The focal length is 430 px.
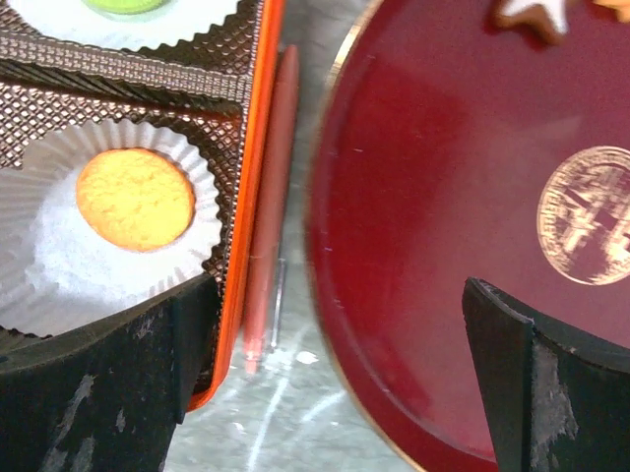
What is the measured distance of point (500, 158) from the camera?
19.6cm

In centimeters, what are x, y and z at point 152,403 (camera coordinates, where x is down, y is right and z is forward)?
(4.0, -3.9, 10.7)

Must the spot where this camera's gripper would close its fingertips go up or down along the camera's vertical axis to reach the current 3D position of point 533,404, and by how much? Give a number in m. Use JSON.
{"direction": "down", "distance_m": 0.018}

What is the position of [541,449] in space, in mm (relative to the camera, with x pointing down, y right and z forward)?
(44, 47, 83)

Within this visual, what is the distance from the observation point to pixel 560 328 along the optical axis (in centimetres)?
9.0

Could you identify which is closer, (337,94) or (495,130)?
(337,94)

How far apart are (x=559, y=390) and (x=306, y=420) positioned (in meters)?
0.16

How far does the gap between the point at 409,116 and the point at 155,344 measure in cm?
14.1

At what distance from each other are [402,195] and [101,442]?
0.483ft

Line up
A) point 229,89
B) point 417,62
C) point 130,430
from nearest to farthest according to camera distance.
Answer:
point 130,430
point 229,89
point 417,62

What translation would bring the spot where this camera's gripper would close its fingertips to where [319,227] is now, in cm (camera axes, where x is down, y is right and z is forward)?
(-2.2, -0.7, 3.6)

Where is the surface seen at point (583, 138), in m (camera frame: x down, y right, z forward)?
(-0.048, 0.132, 0.197)

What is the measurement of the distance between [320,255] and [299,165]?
0.135 feet

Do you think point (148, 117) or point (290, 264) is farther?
point (290, 264)

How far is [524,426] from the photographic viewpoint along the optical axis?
0.09 metres

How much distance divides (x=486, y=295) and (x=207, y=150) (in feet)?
0.39

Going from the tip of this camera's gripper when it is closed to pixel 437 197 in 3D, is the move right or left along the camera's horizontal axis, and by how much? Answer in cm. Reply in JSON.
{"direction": "right", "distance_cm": 4.9}

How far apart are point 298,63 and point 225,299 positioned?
10.6 centimetres

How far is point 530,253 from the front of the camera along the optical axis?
0.667ft

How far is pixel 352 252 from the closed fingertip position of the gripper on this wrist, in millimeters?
49

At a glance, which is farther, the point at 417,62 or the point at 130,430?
the point at 417,62

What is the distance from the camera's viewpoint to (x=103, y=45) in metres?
0.16

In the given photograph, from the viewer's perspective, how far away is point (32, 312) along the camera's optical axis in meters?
0.17

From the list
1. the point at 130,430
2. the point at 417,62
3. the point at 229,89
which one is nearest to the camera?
the point at 130,430

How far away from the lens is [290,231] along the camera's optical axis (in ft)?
0.64

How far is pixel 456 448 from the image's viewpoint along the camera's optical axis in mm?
214

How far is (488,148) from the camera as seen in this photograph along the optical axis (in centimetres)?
19.4
